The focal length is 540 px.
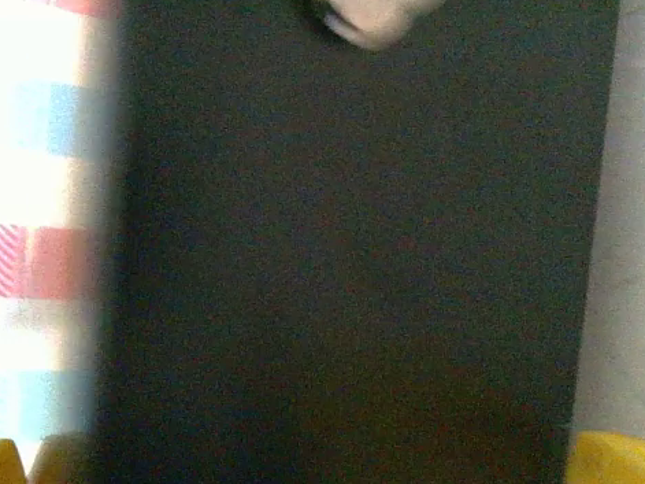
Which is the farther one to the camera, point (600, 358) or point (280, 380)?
point (600, 358)

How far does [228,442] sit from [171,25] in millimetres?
65

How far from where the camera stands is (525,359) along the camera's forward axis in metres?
0.11

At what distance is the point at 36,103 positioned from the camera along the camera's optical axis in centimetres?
62.6

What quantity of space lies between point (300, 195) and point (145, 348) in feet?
0.11

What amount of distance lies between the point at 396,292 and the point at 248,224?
30 millimetres

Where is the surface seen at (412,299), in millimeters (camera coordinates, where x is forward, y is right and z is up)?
(99, 16, -10)

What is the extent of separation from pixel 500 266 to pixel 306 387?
4.5cm

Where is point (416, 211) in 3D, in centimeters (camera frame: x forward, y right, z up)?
(9.8, 1.7, 0.5)

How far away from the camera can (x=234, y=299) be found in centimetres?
8.5

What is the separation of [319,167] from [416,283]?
28 mm

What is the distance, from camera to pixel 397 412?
0.323 ft

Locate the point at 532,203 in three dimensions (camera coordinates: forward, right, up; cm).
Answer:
(11.0, 4.1, 0.8)

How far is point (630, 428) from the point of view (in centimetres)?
11.1

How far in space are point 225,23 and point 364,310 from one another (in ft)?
0.17

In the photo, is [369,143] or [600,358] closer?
[369,143]

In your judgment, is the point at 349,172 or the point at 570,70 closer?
the point at 349,172

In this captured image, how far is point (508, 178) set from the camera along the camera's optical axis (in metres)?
0.11

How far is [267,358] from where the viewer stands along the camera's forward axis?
8.7 cm

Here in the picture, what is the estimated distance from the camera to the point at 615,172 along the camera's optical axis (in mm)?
118

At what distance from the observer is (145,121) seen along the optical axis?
3.09 inches
